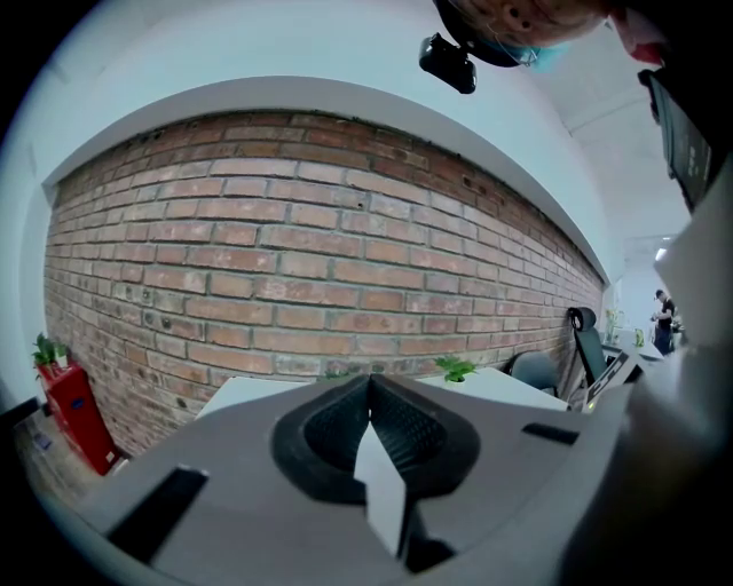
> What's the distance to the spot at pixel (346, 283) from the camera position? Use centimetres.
38.8 cm
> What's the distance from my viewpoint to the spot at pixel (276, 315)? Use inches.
13.9 in
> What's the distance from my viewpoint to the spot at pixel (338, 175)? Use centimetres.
36.9 cm
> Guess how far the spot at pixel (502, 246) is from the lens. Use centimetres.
50.7 cm
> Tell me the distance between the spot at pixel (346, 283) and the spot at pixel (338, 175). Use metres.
0.264 m
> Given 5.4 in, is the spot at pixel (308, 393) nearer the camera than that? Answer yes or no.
yes
